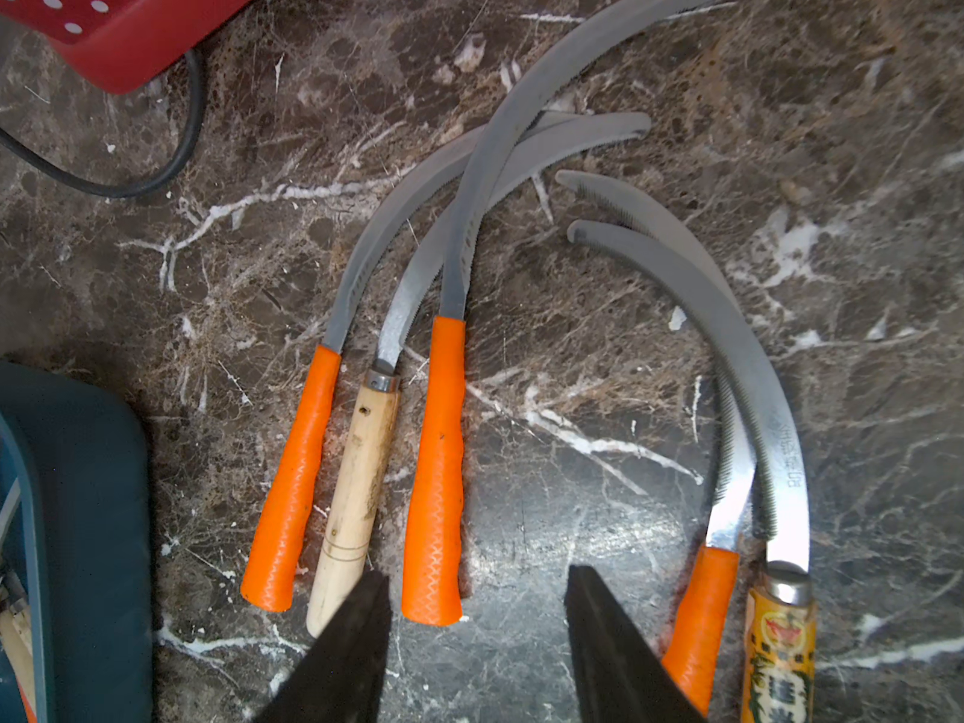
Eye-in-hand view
Operator: The orange-handled sickle seen at (269, 576), left of the hand or right of it?
Robot: left
Operator: What is the projected distance from the fingertips to the orange-handled sickle seen at (269, 576) along the approach direction?
Robot: 3.5 in
